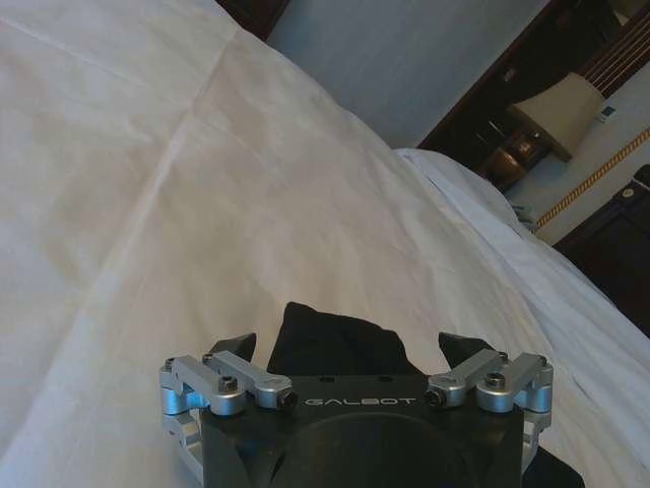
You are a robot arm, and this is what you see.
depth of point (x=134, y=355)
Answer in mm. 185 millimeters.
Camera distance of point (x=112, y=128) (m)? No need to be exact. 0.31 meters.
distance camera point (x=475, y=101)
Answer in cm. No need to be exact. 317 centimeters.
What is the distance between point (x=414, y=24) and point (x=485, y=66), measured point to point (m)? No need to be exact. 0.69 meters.
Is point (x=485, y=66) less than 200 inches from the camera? Yes.
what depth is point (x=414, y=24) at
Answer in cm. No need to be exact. 289 centimeters.
